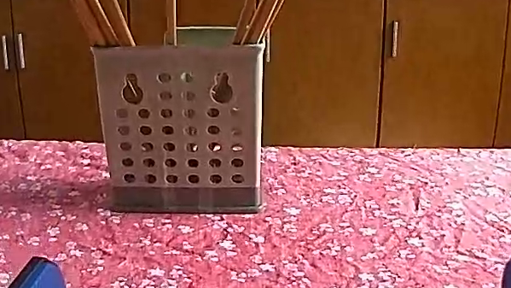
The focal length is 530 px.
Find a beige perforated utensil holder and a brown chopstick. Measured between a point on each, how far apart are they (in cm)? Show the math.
Beige perforated utensil holder: pixel (179, 109), depth ≈ 39.8 cm
Brown chopstick: pixel (122, 24), depth ≈ 36.6 cm
Offset across the image ≈ 7.2 cm
Depth offset = 39.8 - 36.6 = 3.2 cm
Total distance = √(offset across the image² + depth offset²) = √(7.2² + 3.2²) = 7.9 cm
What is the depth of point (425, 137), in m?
1.67
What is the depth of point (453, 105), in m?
1.64
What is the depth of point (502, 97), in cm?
164.2
